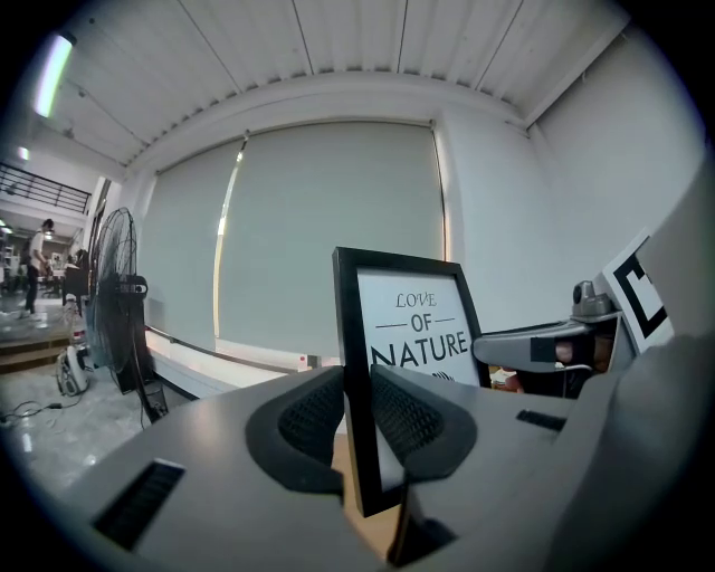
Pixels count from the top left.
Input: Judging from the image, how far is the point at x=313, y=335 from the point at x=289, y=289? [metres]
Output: A straight line from the point at x=313, y=335 to the point at x=289, y=289 would be 0.44 m long.
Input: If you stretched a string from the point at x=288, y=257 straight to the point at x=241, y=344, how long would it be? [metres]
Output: Between the point at x=288, y=257 and the point at x=241, y=344, the distance is 0.98 m.
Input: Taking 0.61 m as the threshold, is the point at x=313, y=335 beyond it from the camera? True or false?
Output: true
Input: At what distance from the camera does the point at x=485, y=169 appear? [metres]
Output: In this image, the depth of the point at x=485, y=169 is roughly 1.13 m.
